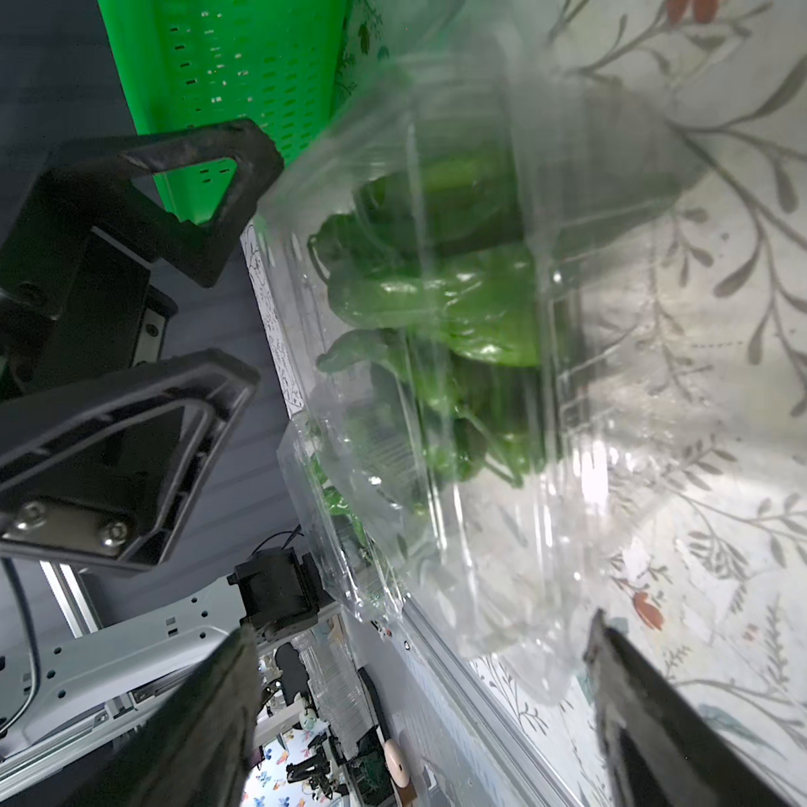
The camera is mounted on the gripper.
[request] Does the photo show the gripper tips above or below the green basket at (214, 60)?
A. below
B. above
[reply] A. below
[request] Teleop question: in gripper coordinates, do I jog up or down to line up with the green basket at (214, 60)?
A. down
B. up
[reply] B. up
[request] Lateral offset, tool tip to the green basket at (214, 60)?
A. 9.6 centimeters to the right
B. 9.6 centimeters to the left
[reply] B. 9.6 centimeters to the left
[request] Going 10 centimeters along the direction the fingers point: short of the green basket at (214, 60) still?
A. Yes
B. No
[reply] A. Yes
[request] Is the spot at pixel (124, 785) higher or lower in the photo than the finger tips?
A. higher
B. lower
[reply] B. lower
